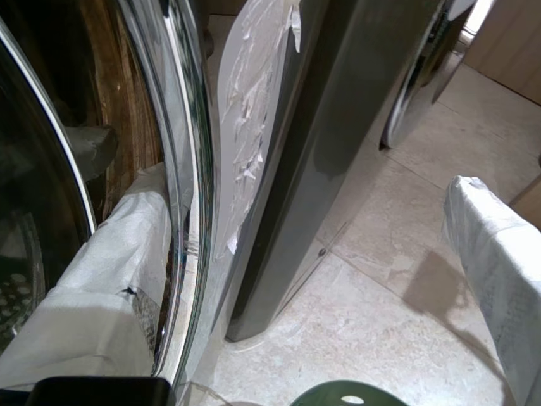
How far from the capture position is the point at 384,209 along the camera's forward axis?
37.07 inches

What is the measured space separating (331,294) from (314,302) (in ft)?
0.135

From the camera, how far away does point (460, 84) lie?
135.3 cm

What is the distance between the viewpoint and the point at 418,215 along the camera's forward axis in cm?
95.5

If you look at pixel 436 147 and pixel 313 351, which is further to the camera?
pixel 436 147

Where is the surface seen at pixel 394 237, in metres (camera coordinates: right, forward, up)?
(0.271, 0.895, -0.074)

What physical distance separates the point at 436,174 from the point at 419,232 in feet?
0.733

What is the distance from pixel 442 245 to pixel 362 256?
20.8 centimetres

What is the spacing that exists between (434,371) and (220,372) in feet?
1.232

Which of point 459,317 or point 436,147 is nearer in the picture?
point 459,317

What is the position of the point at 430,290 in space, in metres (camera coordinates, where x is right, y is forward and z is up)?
(0.324, 0.826, -0.176)

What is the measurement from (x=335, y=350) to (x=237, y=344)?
169 mm

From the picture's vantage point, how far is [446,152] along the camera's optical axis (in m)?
1.130

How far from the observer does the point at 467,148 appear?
1161 mm

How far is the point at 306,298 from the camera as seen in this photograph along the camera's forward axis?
753 mm

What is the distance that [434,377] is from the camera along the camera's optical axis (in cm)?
70.9

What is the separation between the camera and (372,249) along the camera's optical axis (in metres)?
0.858

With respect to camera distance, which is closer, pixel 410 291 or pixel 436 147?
pixel 410 291

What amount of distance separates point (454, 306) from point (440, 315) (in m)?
0.044

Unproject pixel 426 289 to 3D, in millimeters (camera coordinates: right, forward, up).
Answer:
(315, 826, -175)

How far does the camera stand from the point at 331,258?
82.1 centimetres
